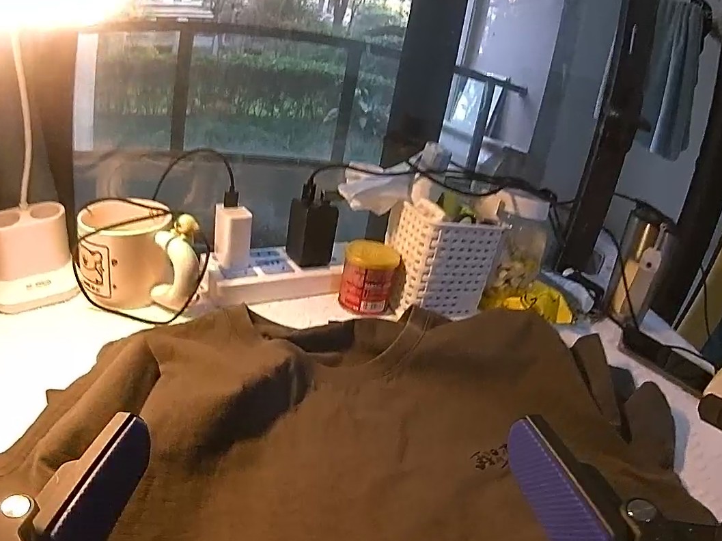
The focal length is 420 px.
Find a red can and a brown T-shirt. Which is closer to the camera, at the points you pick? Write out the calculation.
Red can: pixel (368, 278), depth ≈ 41.0 cm
Brown T-shirt: pixel (333, 494), depth ≈ 23.8 cm
Comparison: 23.8 < 41.0
Closer: brown T-shirt
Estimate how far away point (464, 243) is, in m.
0.392
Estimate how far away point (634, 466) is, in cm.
25.1
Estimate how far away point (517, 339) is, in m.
0.362
